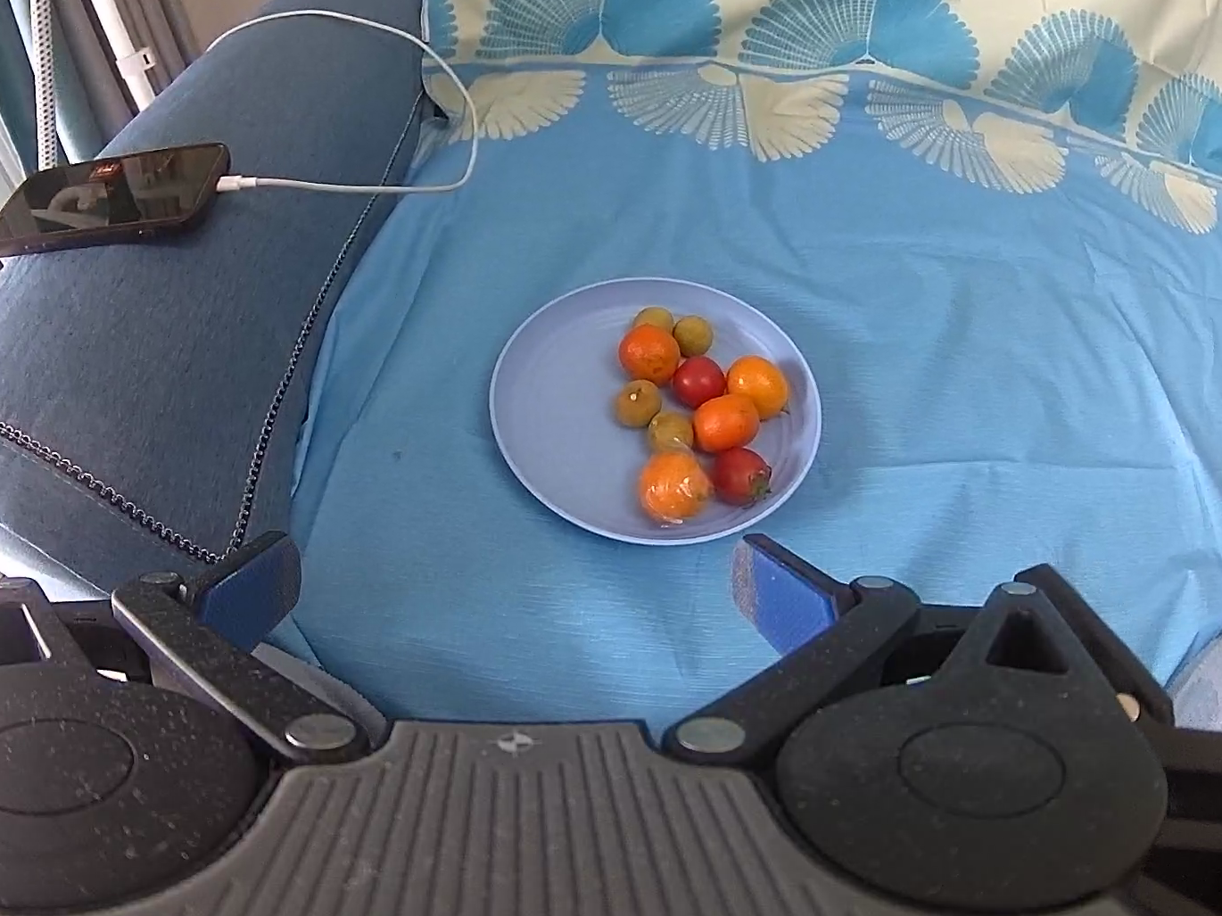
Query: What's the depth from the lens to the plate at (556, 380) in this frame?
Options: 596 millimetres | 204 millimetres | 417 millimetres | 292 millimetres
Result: 417 millimetres
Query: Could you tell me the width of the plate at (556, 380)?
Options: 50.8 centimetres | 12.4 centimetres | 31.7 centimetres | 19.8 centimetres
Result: 19.8 centimetres
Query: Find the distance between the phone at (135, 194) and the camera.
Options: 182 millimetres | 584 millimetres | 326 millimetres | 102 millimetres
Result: 326 millimetres
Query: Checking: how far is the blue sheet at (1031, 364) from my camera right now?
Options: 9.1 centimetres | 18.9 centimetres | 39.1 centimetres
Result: 39.1 centimetres
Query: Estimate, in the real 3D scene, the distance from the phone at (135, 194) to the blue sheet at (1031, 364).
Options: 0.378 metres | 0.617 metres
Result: 0.617 metres
